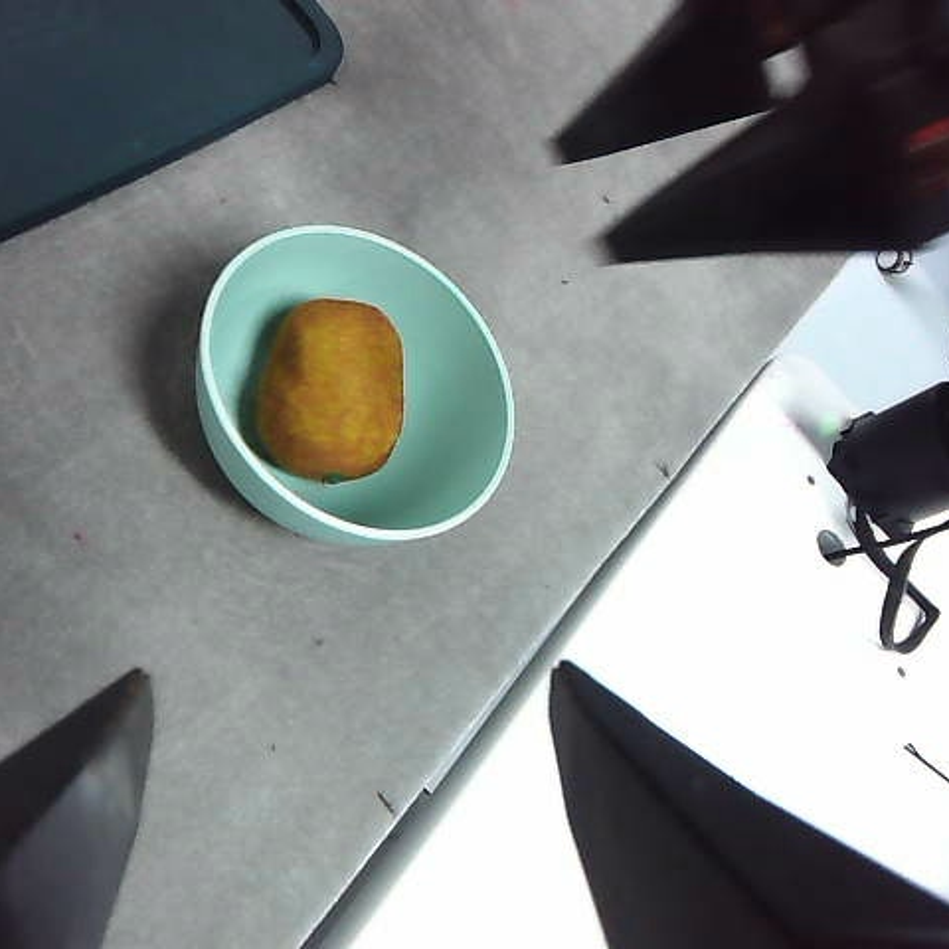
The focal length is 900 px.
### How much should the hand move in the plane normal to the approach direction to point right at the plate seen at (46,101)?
left by 4.8 inches and up by 3.3 inches

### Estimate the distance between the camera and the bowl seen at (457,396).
14.2 inches

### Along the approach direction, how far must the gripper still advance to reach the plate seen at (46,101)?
11.0 inches

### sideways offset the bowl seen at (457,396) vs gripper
right by 1.6 inches

